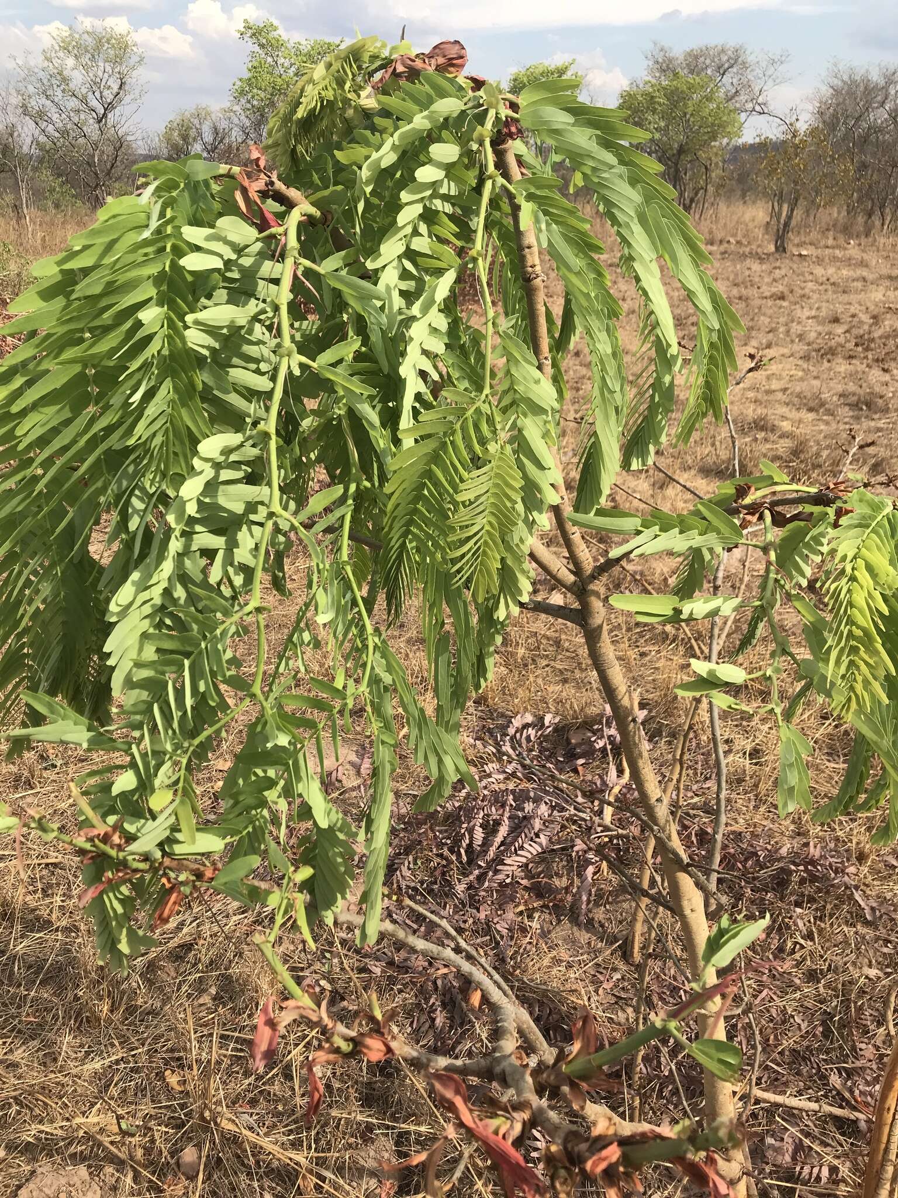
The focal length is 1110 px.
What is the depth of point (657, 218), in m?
0.714
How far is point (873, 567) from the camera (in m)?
0.686
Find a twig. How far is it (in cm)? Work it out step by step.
Pixel: (718, 740)
Endpoints: (715, 888), (736, 450)
Apparent size = sqrt((736 - 715)^2 + (888 - 450)^2) = 439 px
Actual size ≈ 48.9 cm
Depth = focal length * actual size / apparent size = 1110 * 48.9 / 439 = 123.6 cm
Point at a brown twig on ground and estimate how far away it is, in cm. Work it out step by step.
Pixel: (808, 1106)
Endpoints: (755, 1094), (866, 1118)
Apparent size = sqrt((866 - 755)^2 + (1118 - 1094)^2) = 114 px
Actual size ≈ 12.5 cm
Depth = focal length * actual size / apparent size = 1110 * 12.5 / 114 = 121.7 cm
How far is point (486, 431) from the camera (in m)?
0.651
